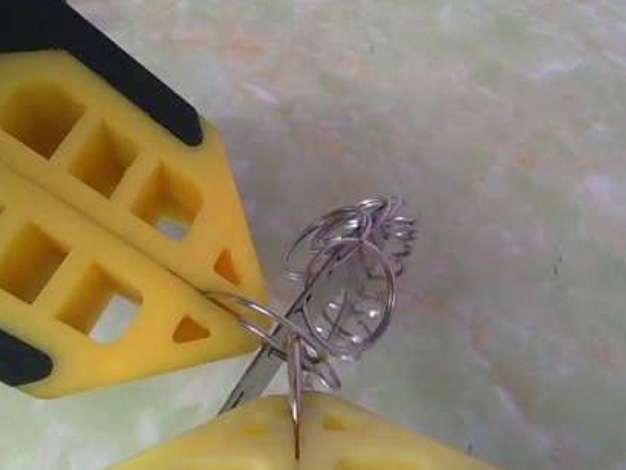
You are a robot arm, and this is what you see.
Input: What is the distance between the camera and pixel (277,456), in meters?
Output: 0.07
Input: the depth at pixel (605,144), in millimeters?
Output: 377
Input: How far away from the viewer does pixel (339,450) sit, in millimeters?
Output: 74
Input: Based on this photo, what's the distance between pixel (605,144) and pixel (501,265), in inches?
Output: 5
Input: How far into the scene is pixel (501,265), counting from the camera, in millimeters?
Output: 332
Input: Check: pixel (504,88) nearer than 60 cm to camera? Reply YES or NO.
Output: YES
